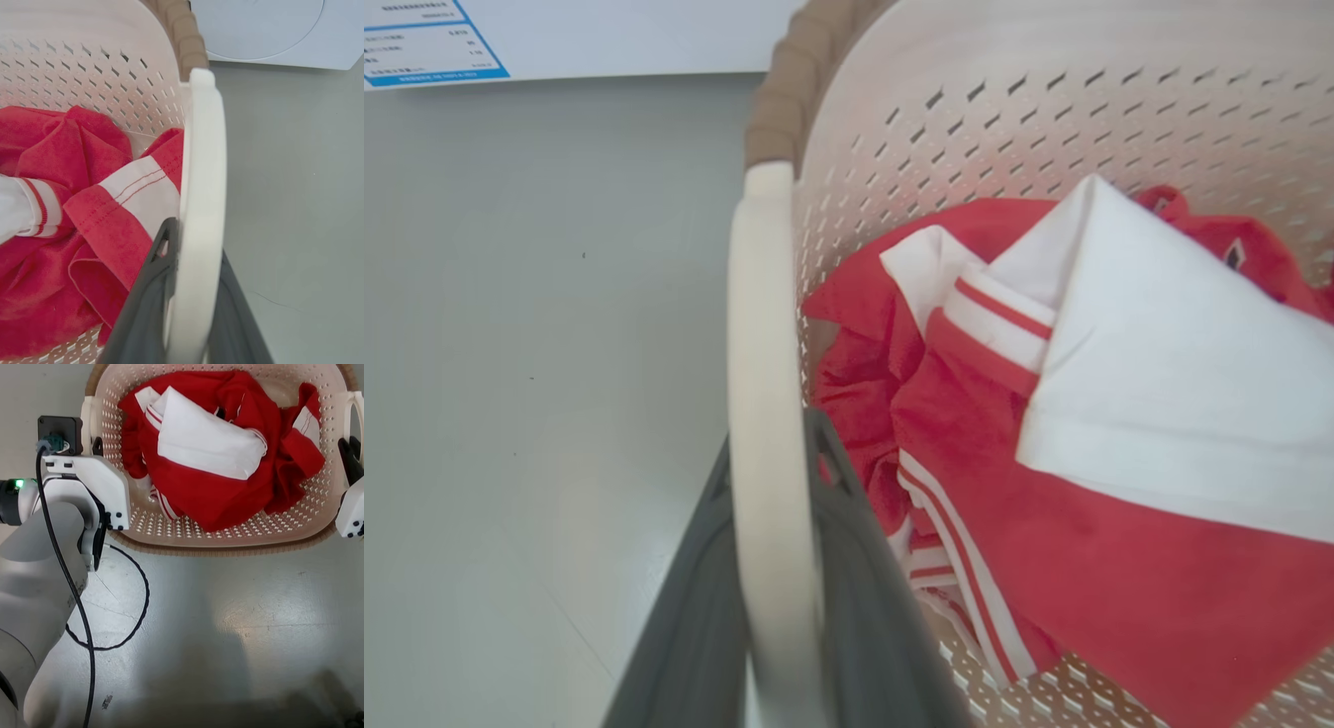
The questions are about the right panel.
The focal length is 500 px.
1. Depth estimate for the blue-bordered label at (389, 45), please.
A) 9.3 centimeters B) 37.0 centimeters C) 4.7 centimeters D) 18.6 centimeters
D)
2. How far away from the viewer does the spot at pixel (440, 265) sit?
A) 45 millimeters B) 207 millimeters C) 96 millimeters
B)
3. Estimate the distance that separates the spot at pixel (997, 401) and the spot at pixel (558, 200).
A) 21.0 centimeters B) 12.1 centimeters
A)
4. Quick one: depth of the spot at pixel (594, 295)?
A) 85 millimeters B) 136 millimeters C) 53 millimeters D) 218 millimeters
D)
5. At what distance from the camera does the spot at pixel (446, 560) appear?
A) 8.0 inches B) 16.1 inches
A)
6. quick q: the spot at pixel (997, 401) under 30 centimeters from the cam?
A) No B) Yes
B)
